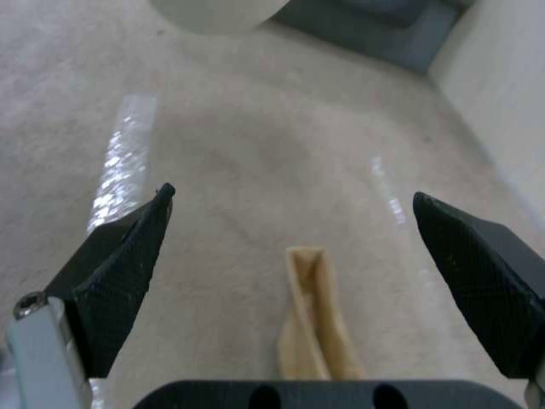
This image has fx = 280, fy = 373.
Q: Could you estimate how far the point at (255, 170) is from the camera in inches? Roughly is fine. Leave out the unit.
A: 15
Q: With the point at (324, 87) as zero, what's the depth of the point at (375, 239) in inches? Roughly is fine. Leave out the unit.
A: -8
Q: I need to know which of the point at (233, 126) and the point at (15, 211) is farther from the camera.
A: point at (233, 126)
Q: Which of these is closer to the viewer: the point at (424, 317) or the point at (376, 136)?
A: point at (424, 317)
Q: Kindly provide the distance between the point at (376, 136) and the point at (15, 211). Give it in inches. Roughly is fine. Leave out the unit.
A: 20
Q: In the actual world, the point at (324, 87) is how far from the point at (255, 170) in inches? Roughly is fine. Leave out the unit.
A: 11
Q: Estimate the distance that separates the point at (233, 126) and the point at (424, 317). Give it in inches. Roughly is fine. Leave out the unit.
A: 12
